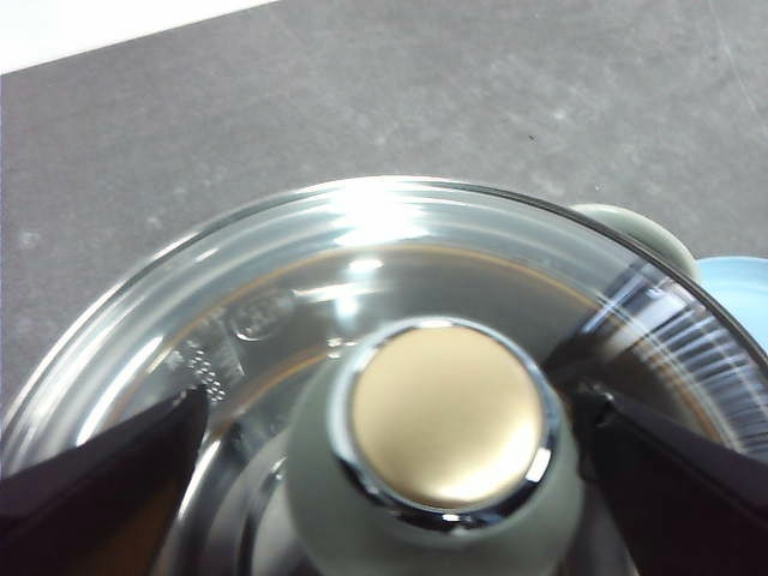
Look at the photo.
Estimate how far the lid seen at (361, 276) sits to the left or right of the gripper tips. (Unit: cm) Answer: Close to 1.2 cm to the left.
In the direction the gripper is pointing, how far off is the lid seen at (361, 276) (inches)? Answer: Approx. 3.5 in.
